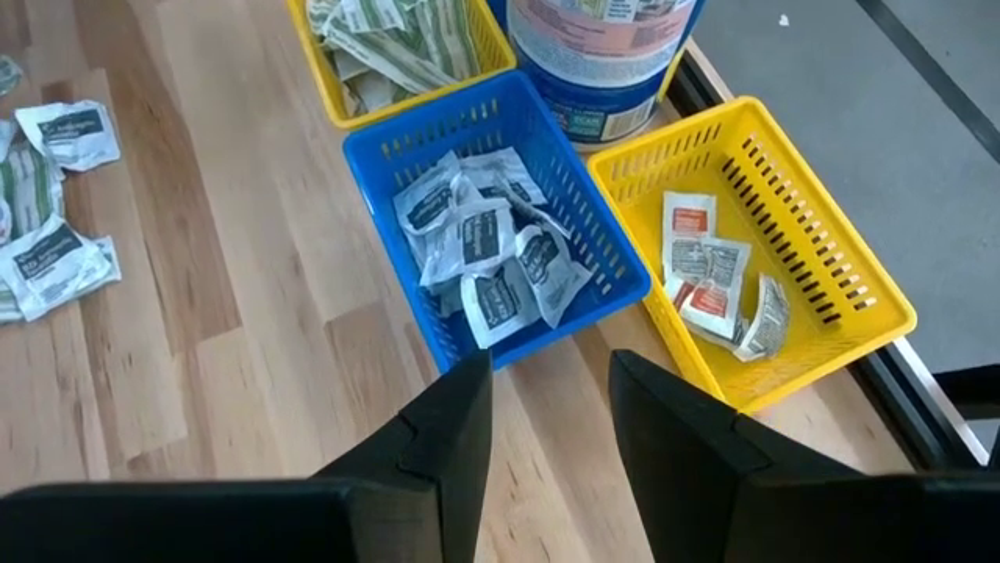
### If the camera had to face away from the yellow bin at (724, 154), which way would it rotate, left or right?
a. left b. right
a

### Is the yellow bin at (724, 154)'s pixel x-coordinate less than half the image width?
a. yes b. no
b

